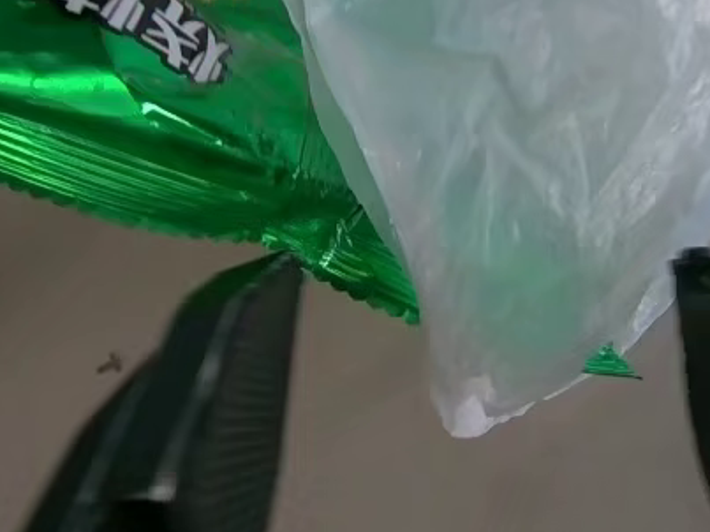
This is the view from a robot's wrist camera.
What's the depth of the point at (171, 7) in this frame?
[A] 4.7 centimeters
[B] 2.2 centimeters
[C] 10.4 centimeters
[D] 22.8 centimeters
C
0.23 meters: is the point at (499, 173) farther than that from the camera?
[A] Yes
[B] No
B
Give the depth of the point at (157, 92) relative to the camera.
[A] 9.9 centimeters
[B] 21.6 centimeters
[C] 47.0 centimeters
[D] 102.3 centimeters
A
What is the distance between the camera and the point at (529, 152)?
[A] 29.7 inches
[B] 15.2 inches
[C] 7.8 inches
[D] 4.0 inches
D
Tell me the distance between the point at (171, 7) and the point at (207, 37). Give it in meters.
0.007 meters.
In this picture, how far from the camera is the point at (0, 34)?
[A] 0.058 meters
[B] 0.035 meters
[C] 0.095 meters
C
